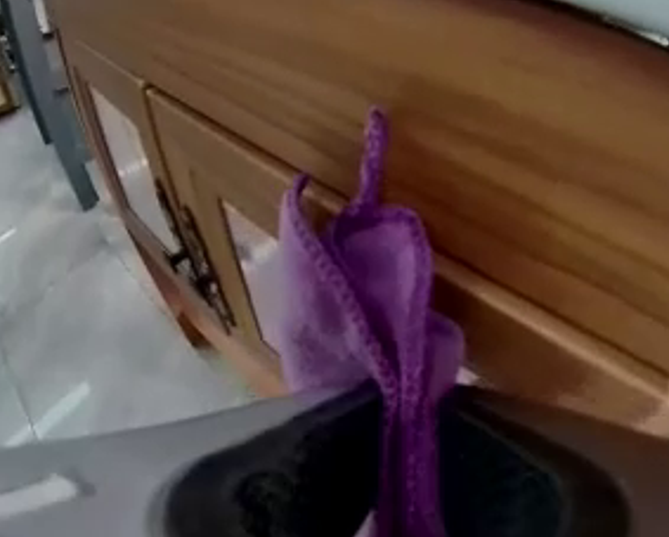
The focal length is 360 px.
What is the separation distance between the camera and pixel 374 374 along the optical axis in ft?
0.344

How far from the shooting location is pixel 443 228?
0.106m

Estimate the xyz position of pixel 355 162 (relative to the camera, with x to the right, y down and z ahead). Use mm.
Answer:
(7, -35, 117)

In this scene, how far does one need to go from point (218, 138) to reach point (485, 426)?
0.164m

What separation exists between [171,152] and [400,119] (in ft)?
0.590

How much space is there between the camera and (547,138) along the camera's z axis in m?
0.069

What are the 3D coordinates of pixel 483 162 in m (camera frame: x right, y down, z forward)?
(0.038, -0.027, 0.084)

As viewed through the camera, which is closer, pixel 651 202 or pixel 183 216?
pixel 651 202

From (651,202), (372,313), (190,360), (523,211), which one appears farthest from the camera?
(190,360)

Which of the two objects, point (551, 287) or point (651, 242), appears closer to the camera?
point (651, 242)

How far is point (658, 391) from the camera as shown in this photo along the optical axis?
82mm

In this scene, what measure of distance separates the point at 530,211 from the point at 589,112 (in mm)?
31

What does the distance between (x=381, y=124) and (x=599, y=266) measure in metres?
0.078

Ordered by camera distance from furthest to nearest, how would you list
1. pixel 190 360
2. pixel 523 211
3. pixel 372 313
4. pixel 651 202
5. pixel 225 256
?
pixel 190 360 > pixel 225 256 > pixel 372 313 > pixel 523 211 > pixel 651 202

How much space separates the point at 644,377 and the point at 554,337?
0.105 ft

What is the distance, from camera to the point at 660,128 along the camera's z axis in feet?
0.163

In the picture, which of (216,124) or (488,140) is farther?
(216,124)

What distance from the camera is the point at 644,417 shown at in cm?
10.3

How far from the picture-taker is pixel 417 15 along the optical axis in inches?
2.86

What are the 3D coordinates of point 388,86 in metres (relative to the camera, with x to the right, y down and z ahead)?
(0.014, -0.050, 0.090)

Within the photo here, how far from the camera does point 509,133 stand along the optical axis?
7.5 centimetres

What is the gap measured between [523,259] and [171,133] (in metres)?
0.209

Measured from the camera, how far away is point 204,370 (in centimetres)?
82.7
